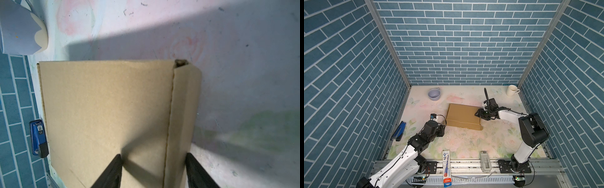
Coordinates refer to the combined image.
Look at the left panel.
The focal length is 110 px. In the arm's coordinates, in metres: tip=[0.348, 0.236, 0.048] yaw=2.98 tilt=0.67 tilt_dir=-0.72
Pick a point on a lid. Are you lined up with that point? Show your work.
Lid: at (105, 105)
Going straight down, the gripper lands at: (152, 157)
Gap right in the picture: about -0.041 m
Gap up in the picture: about 0.042 m
Picture right, in the arm's axes = (cos(yaw), sin(yaw)) = (cos(2.98), sin(2.98)) = (-0.987, 0.161)
Picture up, in the arm's axes = (-sin(yaw), cos(yaw)) = (-0.161, -0.987)
Move = gap right * picture right + gap up * picture up = -0.041 * (-0.987, 0.161) + 0.042 * (-0.161, -0.987) = (0.034, -0.048) m
Target = tip + move = (0.348, 0.236) + (0.034, -0.048) = (0.382, 0.188) m
Distance to move = sqrt(0.034^2 + (-0.048)^2) = 0.059 m
Lined up (within 0.02 m)? 0.059 >= 0.02, so no
